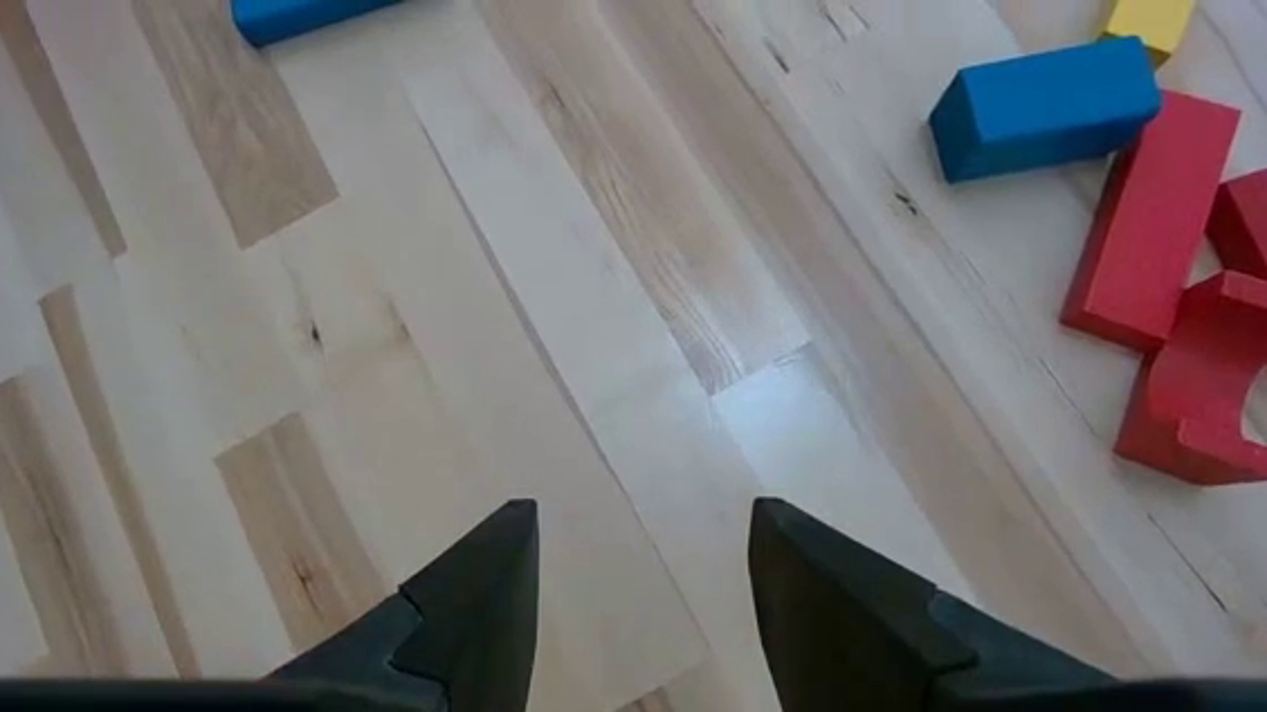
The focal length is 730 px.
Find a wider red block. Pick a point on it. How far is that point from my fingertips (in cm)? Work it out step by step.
Where the fingertips would meet: at (643, 534), depth: about 10.9 cm
Wider red block: at (1149, 232), depth: about 24.6 cm
Ahead = object depth - fingertip depth = 24.6 - 10.9 = 13.7 cm
Right of the fingertips: about 18.6 cm
Down from the fingertips: about -7.9 cm
Total distance = sqrt(ahead^2 + right^2 + down^2) = sqrt(13.7^2 + 18.6^2 + (-7.9)^2) = 24.4 cm
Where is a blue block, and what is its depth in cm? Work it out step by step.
Pixel: (1052, 108)
Edges: (1033, 54), (1056, 164)
Size in pixels = sqrt((1056 - 1033)^2 + (164 - 54)^2) = 112 px
Physical size: about 4.0 cm
Distance from the camera = focal length * physical size / size in pixels = 730 * 4.0 / 112 = 26.1 cm
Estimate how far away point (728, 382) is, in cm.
26.6
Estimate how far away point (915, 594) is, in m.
0.07
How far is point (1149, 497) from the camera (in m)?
0.24
